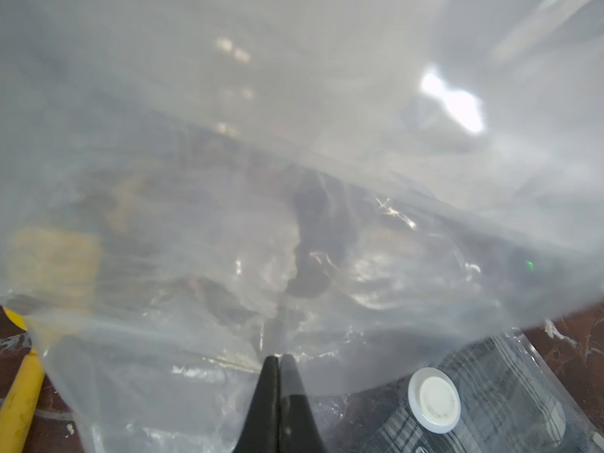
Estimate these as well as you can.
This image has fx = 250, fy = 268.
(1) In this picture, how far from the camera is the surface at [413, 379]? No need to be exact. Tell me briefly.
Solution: Around 0.29 m.
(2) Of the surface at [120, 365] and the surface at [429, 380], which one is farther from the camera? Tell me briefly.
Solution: The surface at [429, 380], by depth.
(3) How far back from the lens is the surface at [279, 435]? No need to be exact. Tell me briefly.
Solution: Close to 0.06 m.
